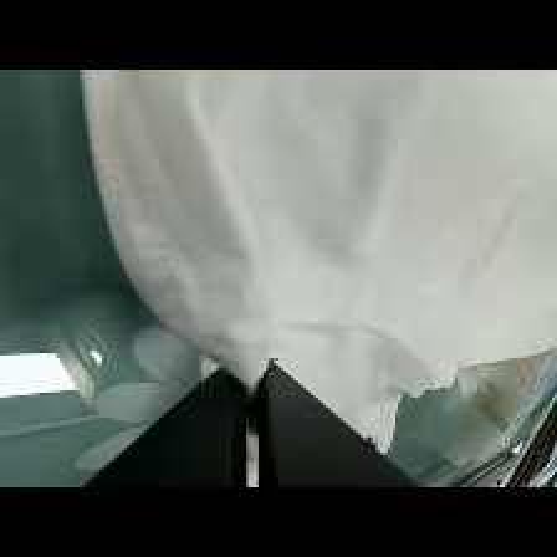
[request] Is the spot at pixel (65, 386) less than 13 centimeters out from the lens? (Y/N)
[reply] N
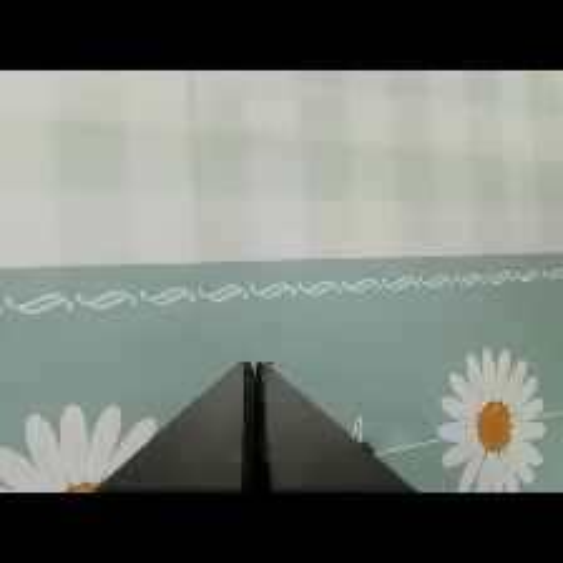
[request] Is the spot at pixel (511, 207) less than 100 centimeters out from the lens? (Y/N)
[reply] Y
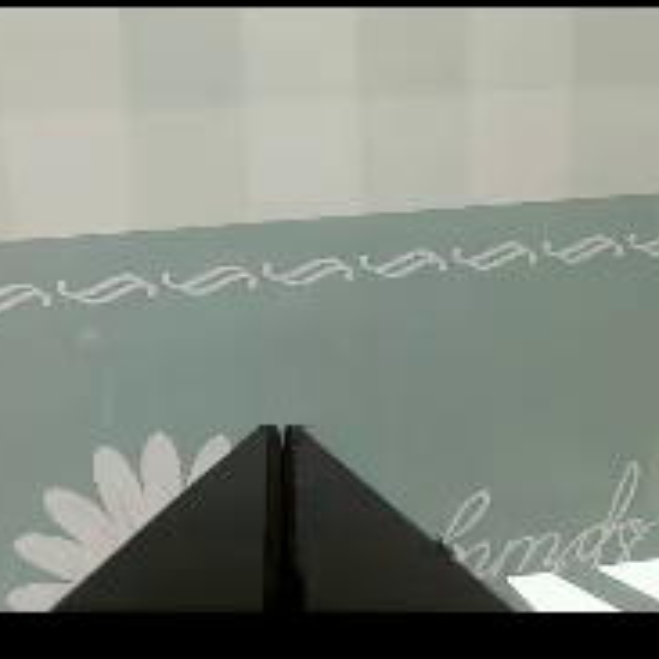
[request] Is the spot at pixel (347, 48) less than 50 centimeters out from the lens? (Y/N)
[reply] Y
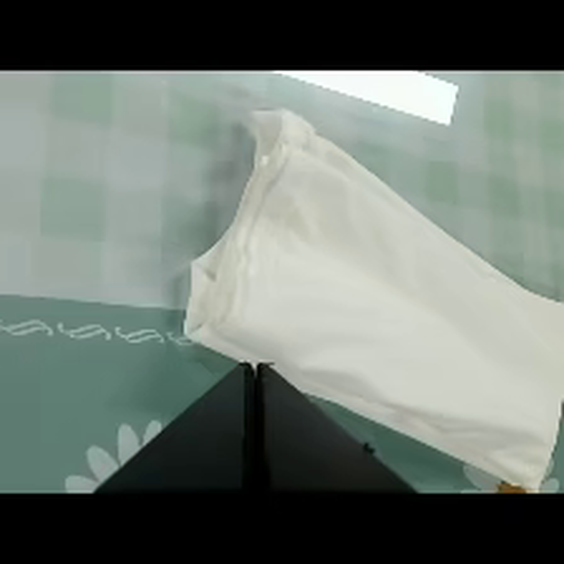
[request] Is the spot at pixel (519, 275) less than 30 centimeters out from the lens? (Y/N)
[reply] N
